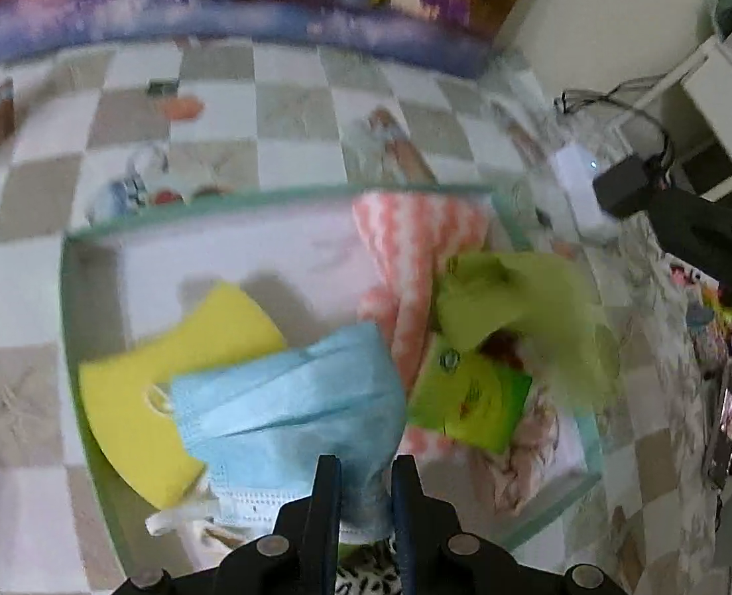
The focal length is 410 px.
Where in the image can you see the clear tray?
(65, 306)

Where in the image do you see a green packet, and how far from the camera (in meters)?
[469, 402], 0.203 meters

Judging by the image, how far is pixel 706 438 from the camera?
0.376m

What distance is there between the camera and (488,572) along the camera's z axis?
0.059m

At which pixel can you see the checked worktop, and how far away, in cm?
(31, 538), 12.8 cm

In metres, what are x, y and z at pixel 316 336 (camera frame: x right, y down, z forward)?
(-0.028, 0.022, 0.228)

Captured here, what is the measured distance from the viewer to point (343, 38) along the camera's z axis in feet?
1.143

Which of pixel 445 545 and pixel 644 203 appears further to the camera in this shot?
pixel 644 203

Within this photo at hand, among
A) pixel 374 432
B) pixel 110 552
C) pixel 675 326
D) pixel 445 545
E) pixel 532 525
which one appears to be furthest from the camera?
pixel 675 326

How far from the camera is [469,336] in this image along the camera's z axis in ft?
0.665

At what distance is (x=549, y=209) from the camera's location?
1.219 ft

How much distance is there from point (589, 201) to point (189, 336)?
399 millimetres

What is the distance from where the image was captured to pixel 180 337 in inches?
6.75

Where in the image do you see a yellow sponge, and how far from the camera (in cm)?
(144, 412), 15.3 cm

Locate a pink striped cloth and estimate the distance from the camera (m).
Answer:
[416,240], 0.214 m

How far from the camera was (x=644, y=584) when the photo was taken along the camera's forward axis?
258 millimetres

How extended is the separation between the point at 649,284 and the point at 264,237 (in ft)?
1.487

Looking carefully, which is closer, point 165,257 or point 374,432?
point 374,432

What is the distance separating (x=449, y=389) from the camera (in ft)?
0.660

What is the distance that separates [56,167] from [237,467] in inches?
9.51

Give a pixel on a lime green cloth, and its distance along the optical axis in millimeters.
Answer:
[528, 313], 206 millimeters

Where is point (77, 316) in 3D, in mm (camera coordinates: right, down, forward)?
(-155, 4, 180)

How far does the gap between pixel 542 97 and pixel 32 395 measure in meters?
0.601
